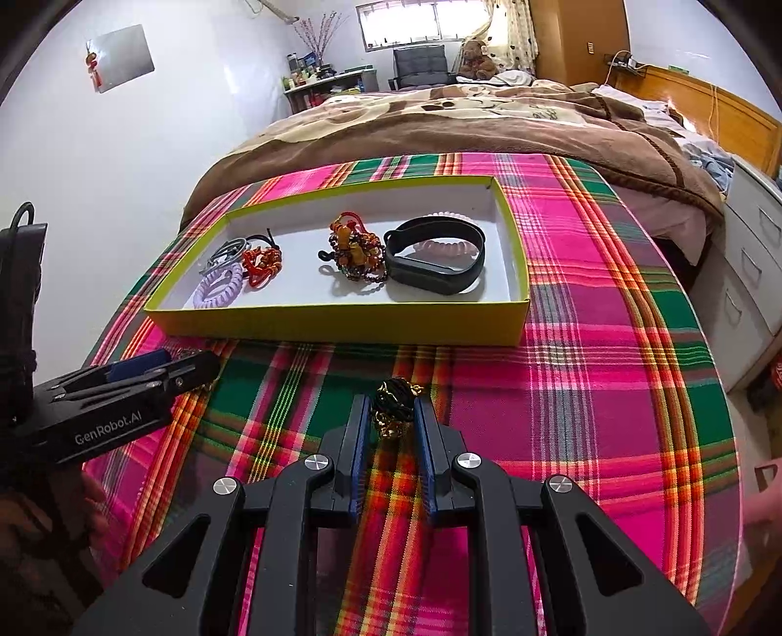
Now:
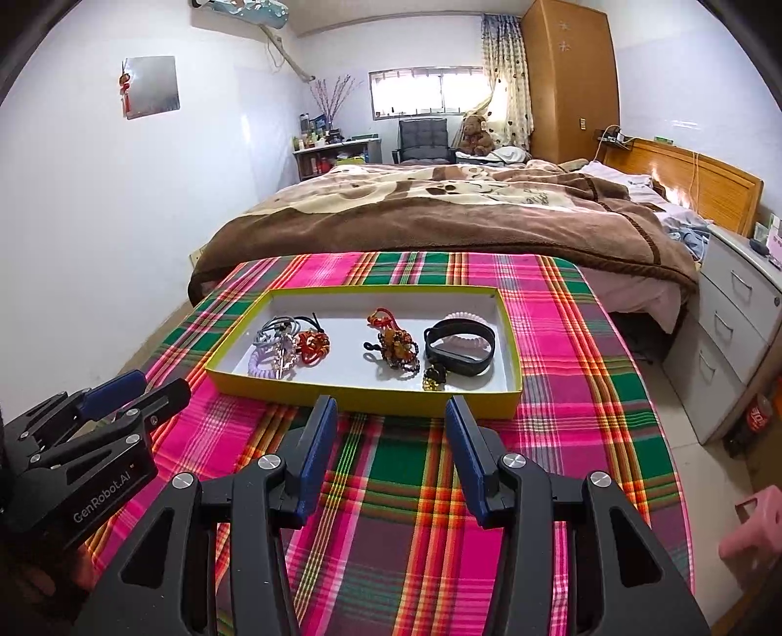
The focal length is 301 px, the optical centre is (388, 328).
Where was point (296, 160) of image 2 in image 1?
[288, 99]
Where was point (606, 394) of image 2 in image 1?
[648, 315]
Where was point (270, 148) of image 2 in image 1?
[257, 92]
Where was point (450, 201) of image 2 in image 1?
[448, 116]
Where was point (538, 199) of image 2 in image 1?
[546, 114]
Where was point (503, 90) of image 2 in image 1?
[502, 15]
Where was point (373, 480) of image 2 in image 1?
[311, 437]
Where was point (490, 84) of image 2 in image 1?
[488, 10]
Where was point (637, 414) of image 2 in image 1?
[688, 348]
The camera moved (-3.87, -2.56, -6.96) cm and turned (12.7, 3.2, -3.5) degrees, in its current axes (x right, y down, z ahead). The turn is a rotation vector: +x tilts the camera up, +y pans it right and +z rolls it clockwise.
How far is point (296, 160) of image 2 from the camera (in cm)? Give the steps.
In image 1: (288, 99)
Lens distortion: too large to triangulate
Depth ≈ 243.6 cm
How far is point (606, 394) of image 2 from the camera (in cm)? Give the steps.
In image 1: (648, 315)
Lens distortion: too large to triangulate
Depth ≈ 21.5 cm
